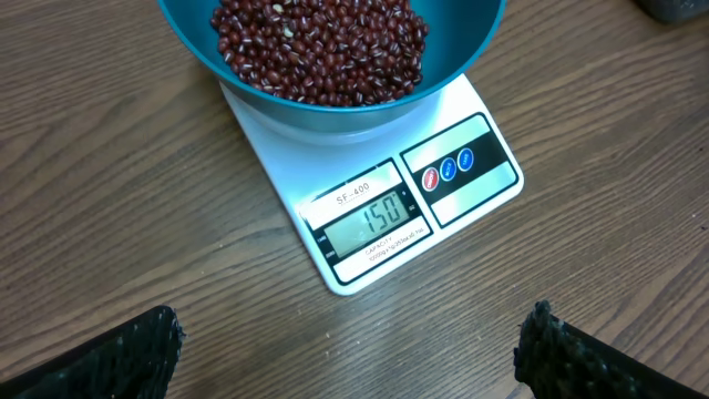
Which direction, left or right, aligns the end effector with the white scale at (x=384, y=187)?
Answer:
right
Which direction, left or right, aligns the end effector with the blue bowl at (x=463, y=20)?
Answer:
right
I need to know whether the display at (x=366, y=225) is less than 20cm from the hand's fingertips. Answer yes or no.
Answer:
yes
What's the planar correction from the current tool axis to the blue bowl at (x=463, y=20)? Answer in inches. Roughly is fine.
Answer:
2in right, 3in up
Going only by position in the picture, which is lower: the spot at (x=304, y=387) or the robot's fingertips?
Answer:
the spot at (x=304, y=387)
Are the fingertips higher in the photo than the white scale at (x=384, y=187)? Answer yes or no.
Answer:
no
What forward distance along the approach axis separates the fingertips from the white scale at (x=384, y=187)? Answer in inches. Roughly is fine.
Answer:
5in
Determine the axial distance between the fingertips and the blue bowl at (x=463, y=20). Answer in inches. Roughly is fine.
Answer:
6in
